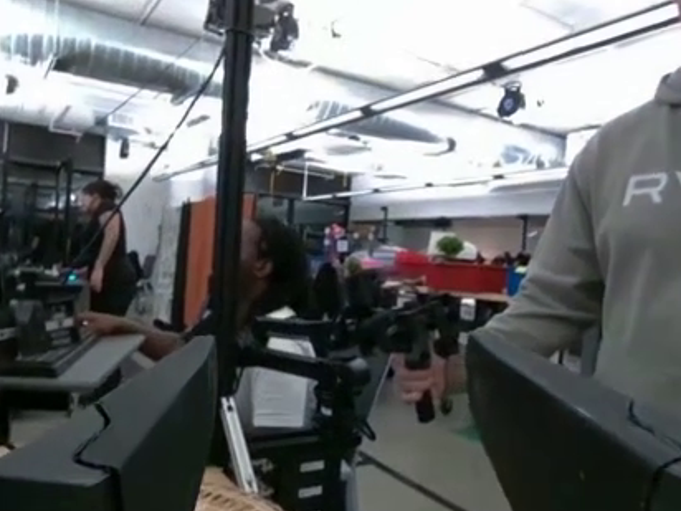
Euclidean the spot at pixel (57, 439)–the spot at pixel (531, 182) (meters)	6.03
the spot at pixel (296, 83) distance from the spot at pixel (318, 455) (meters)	4.20
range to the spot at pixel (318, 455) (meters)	0.90
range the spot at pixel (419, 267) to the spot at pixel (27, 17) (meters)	3.37
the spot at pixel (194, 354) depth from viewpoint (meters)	0.09
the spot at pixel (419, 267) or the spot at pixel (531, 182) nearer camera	spot at pixel (419, 267)
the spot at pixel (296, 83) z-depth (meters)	4.66
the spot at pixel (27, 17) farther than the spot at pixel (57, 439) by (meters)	3.54
